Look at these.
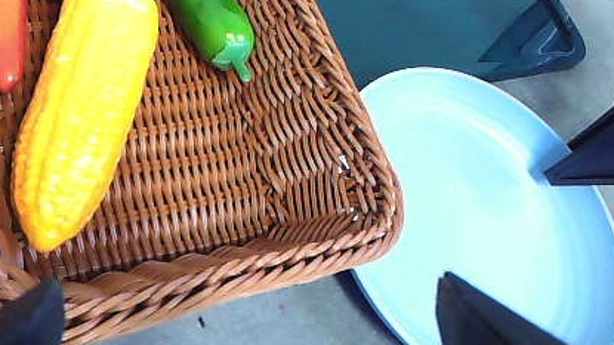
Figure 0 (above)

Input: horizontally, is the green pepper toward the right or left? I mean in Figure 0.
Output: left
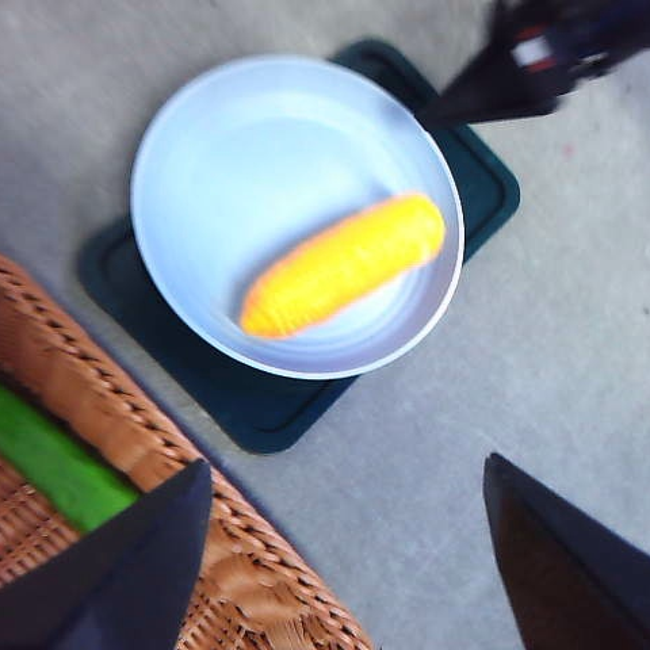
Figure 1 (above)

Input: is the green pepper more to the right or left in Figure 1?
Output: left
